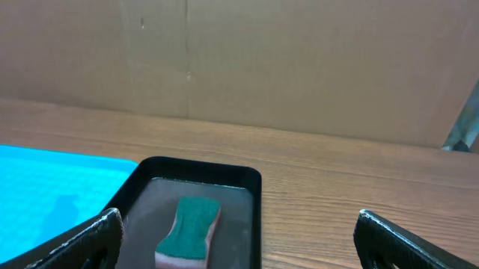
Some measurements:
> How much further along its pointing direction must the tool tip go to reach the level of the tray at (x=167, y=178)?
Around 0.261 meters
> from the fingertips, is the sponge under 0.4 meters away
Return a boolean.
True
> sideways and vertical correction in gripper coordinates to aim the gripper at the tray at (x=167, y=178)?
Left by 0.118 meters, then down by 0.164 meters
